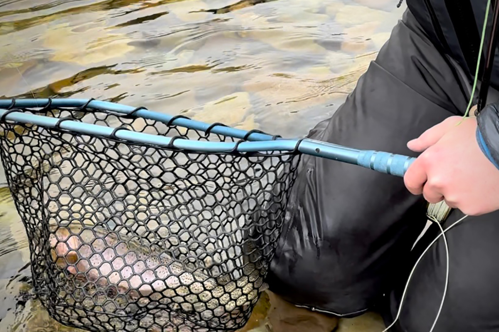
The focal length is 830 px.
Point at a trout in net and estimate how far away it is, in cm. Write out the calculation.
Position in the image: (145, 276)
Endpoints: (50, 255), (254, 297)
Size in the image = √((254 - 50)² + (297 - 255)²) = 208 px
True size ≈ 35.7 cm
Distance from the camera = focal length · true size / size in the image = 830 · 35.7 / 208 = 142.5 cm
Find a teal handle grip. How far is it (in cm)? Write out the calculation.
Position in the image: (385, 162)
Endpoints: (357, 158), (410, 165)
Size in the image = √((410 - 357)² + (165 - 158)²) = 53 px
True size ≈ 7.4 cm
Distance from the camera = focal length · true size / size in the image = 830 · 7.4 / 53 = 115.9 cm
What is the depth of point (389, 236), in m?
1.430
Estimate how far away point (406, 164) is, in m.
1.139
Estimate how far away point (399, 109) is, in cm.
144.4
